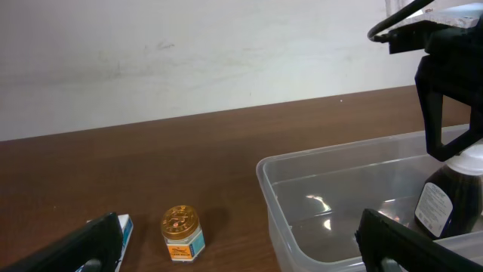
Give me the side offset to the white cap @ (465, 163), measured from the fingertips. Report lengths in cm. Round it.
right 20cm
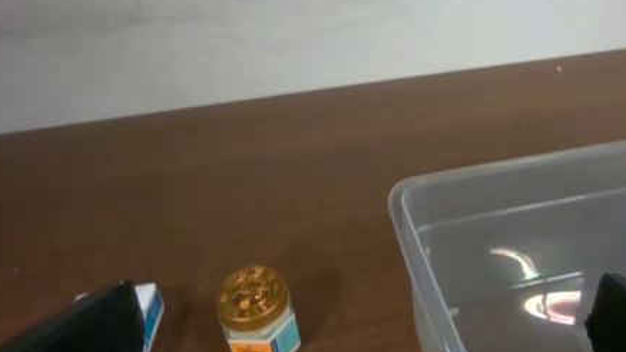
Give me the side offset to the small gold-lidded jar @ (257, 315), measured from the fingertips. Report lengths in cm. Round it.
left 6cm
